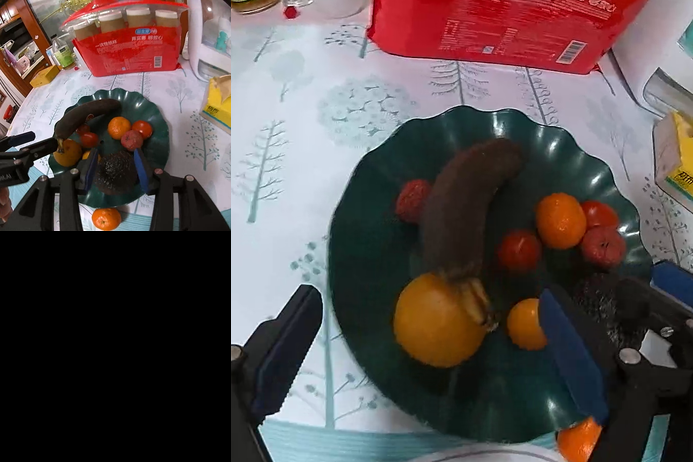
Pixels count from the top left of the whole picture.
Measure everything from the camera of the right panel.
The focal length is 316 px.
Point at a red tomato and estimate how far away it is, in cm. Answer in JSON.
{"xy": [518, 250], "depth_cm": 19.2}
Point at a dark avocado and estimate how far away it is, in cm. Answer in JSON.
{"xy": [598, 295], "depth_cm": 16.1}
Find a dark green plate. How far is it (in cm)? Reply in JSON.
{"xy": [366, 229], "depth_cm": 19.6}
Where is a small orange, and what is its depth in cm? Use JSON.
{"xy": [526, 323], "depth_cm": 16.7}
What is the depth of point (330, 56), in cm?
28.6
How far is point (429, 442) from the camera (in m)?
0.156
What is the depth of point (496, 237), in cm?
21.7
